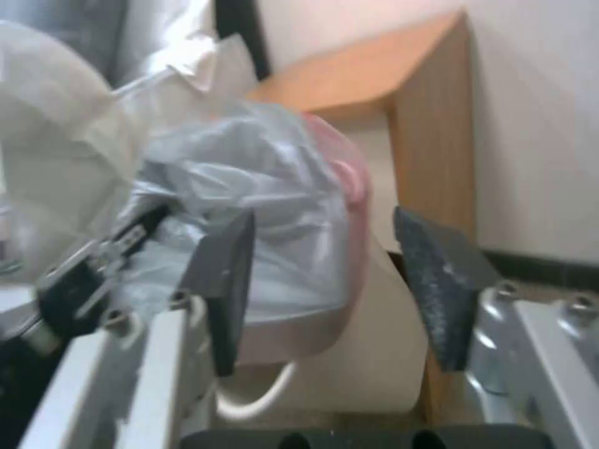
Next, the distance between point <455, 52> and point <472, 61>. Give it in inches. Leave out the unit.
3.5
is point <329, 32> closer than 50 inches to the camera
yep
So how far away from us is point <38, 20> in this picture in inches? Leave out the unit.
20.7
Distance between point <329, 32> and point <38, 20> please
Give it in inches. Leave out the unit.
21.7
